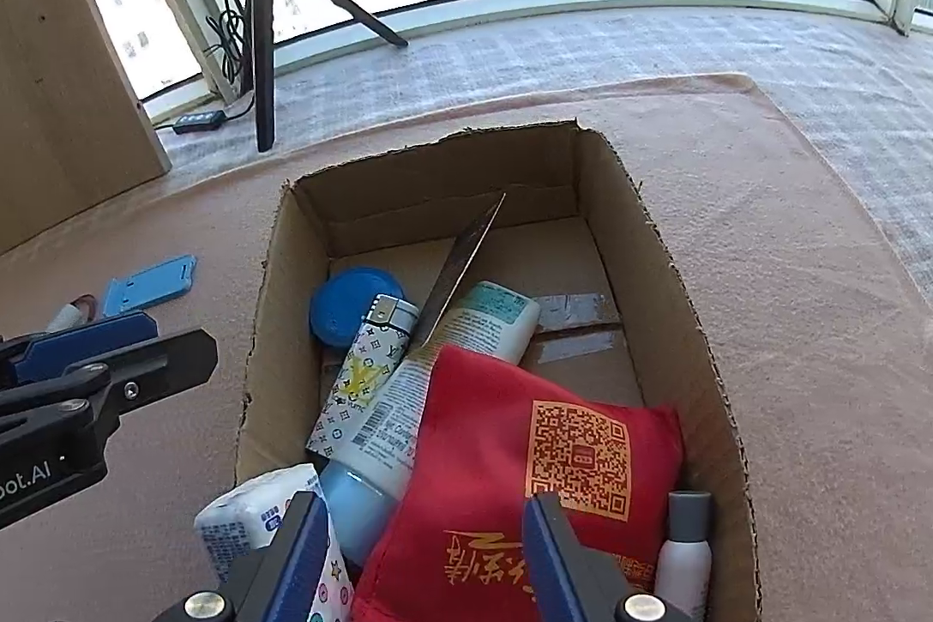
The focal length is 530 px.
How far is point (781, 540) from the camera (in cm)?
17.9
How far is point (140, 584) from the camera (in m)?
0.232
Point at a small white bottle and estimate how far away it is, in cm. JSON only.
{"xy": [683, 551], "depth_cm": 15.5}
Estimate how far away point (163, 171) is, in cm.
43.9
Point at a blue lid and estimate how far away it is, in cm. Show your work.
Location: (348, 306)
Opposite edges: (315, 336), (384, 269)
Size in pixels = √((384 − 315)² + (336 − 269)²) = 96 px
Real size ≈ 5.0 cm
Distance = focal length × real size / size in pixels = 530 × 5.0 / 96 = 27.6 cm
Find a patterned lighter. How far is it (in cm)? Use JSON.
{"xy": [365, 375], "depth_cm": 23.8}
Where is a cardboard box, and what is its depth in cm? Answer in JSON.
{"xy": [678, 306], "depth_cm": 18.2}
